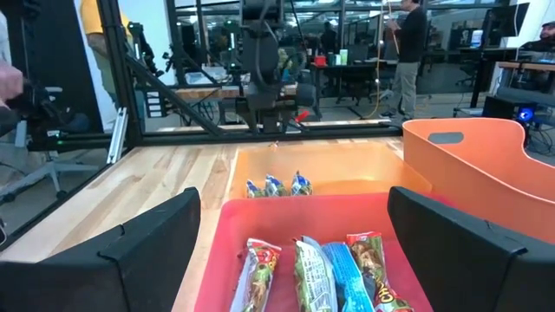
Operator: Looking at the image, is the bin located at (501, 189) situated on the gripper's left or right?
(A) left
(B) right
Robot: B
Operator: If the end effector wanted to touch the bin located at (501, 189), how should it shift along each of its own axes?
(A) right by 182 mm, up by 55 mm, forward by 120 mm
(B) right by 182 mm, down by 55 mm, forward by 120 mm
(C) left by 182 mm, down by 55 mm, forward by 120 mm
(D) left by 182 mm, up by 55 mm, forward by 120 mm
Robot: B
